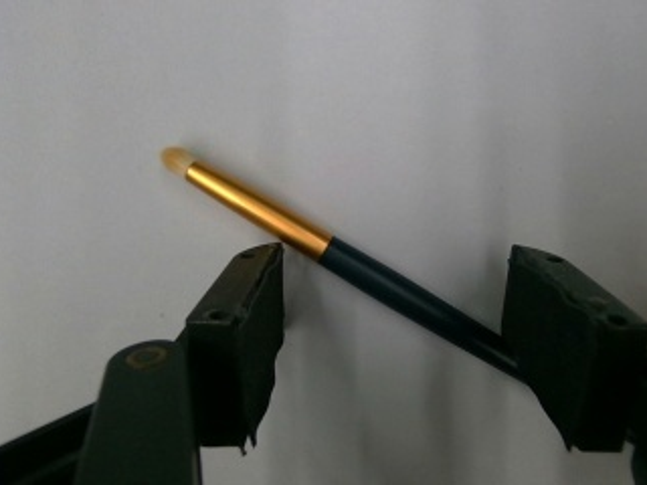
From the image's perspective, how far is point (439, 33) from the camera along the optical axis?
0.337 ft

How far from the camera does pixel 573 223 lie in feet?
0.34

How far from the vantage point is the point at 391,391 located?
106 millimetres

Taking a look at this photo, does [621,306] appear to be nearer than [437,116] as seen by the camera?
Yes

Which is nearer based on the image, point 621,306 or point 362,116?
point 621,306

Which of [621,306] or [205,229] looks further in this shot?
[205,229]

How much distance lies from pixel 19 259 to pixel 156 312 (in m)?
0.03

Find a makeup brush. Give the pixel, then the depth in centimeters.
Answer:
(328,245), 10.3 centimeters

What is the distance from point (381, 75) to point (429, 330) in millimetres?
62

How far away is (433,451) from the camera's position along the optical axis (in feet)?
0.35

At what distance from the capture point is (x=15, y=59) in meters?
0.11

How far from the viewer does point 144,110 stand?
0.10 m

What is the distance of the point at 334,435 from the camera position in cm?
10.7

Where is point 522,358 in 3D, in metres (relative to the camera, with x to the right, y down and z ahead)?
(0.038, 0.022, 0.082)

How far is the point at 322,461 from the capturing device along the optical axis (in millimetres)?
107

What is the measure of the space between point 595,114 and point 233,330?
99 mm

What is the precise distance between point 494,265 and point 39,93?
115 millimetres

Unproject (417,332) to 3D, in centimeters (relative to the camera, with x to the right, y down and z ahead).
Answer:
(2.3, 2.2, 10.6)
